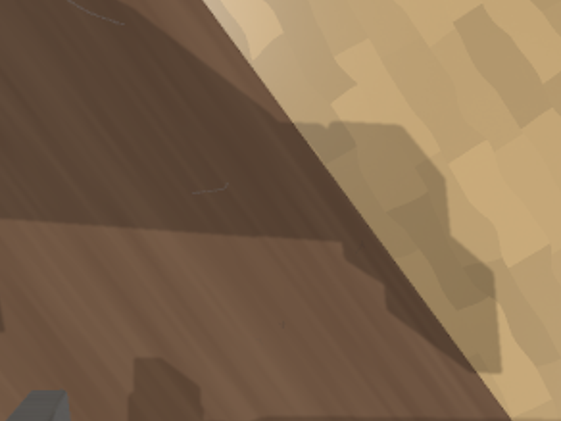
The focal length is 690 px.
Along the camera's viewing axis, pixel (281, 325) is 167 mm out.
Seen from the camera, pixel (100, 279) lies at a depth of 171 mm.
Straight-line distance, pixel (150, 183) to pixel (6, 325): 52 mm.
